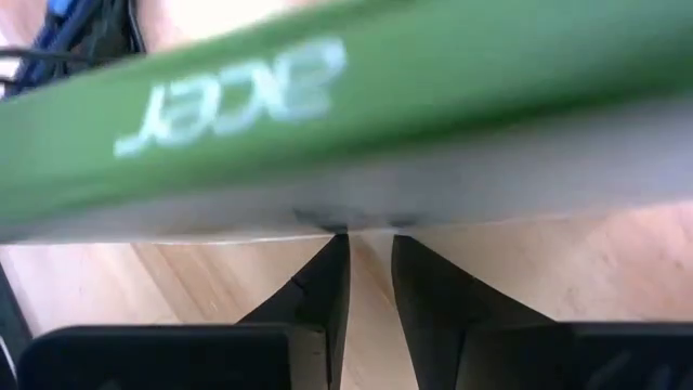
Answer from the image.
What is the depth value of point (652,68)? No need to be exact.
Point (652,68) sits about 4 cm away.
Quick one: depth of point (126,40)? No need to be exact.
13 cm from the camera.
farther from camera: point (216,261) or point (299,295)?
The more distant is point (216,261).
